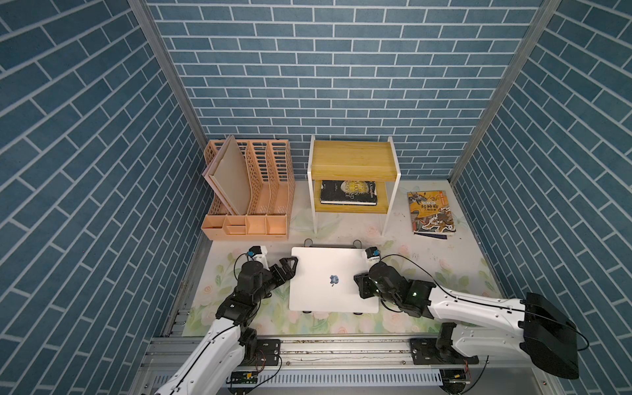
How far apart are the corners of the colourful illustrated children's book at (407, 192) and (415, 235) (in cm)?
23.5
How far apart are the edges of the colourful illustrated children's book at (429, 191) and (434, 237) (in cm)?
23.7
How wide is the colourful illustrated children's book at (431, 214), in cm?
18.3
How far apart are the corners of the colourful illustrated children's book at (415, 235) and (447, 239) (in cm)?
13.1
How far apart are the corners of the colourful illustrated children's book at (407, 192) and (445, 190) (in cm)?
17.4
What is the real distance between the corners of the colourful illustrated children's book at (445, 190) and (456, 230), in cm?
21.2
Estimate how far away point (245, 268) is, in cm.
64.7
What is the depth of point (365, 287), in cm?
72.3
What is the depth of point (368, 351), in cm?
76.8
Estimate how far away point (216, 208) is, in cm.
106.9
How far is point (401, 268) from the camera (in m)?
0.94
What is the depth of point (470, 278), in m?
0.92
